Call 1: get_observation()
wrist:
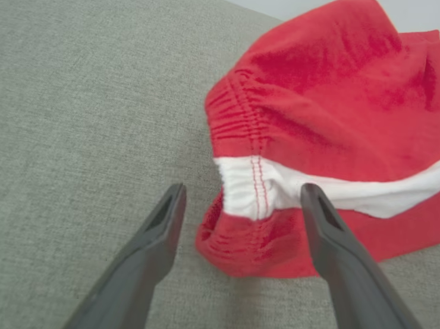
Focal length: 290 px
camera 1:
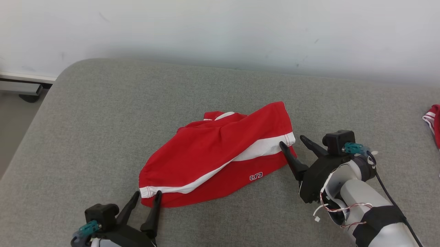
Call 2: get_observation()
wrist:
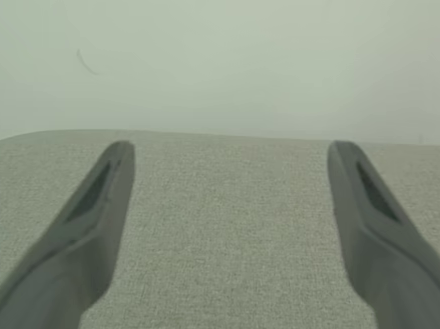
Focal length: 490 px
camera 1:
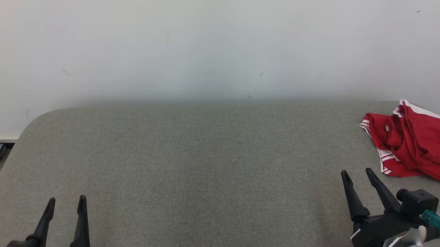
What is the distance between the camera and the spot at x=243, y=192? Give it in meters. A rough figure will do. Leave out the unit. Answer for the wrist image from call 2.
0.38
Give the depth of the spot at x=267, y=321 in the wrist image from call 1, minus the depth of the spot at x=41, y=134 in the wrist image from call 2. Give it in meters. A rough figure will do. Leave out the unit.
-0.39
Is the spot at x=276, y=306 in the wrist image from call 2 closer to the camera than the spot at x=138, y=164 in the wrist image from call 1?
nope
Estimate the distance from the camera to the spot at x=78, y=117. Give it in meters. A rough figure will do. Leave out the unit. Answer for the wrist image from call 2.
0.65
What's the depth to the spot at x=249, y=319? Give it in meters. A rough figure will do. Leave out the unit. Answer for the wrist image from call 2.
0.28
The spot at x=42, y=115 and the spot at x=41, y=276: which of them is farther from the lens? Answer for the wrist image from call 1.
spot at x=42, y=115
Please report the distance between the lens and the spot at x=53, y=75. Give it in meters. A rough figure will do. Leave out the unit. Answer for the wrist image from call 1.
0.16
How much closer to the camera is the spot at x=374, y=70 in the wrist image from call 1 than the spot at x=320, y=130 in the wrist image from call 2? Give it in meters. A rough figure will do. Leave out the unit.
0.48
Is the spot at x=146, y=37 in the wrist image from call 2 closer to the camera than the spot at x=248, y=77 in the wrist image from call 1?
nope
